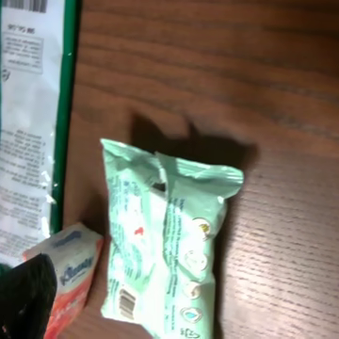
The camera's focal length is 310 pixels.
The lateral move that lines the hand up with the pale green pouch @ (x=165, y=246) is 2.1cm to the left.
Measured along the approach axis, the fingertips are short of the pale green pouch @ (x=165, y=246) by 6.0cm.
